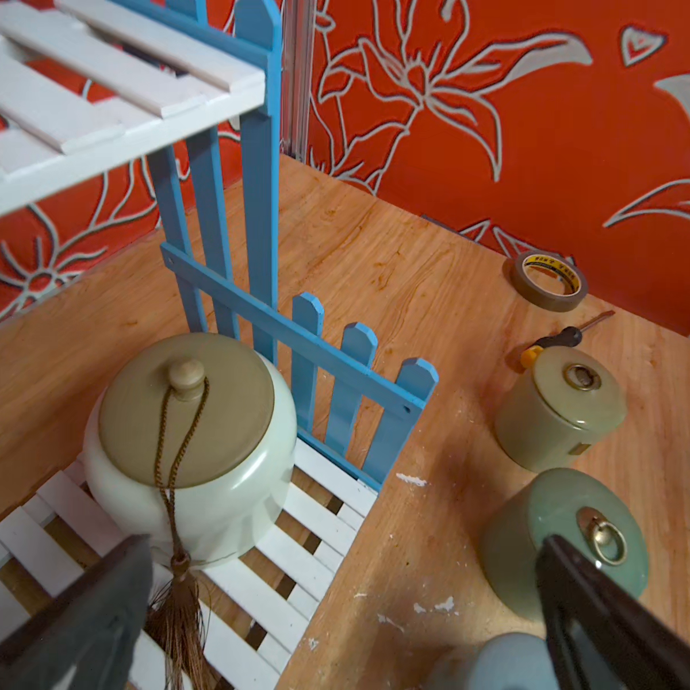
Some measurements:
* **camera-to-blue picket seen at <305, 303> distance:** 0.24 m.
* **the large cream canister seen at <562, 408> tip-to-tip length:** 0.11 m.
* **less depth (the tape roll seen at <558, 303> vs the large cream canister seen at <562, 408>):** The large cream canister.
* **Euclidean distance the large cream canister seen at <562, 408> to the tape roll seen at <558, 303>:** 0.24 m.
